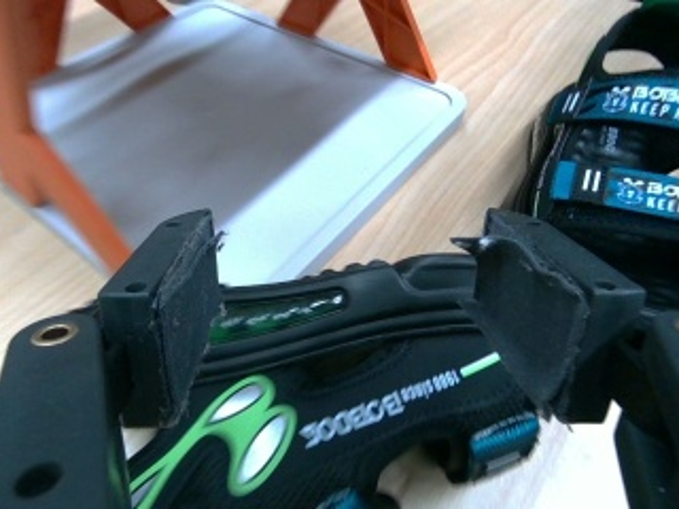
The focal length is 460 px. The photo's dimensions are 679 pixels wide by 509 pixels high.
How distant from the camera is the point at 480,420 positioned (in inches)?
5.86

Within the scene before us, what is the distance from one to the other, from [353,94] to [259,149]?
0.267ft

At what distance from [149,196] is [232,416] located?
16.1cm

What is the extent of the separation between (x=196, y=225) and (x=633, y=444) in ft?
0.28

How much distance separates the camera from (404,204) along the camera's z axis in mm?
267

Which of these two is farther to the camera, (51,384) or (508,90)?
(508,90)

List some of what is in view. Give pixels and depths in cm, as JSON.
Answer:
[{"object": "green logo", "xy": [259, 450], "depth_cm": 13.6}]

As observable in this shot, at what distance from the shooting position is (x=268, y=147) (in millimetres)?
279

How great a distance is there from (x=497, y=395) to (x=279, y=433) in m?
0.07

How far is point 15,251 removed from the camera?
23.7cm

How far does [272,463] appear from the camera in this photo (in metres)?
0.14

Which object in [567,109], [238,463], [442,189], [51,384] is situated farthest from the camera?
[442,189]

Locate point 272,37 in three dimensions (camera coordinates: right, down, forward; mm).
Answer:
(-53, -172, 362)

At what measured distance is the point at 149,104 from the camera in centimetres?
30.3

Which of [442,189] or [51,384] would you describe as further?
[442,189]

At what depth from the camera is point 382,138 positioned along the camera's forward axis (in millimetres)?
286

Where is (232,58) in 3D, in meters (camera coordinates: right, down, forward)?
(-0.081, -0.147, 0.341)

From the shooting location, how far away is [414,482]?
6.94 inches
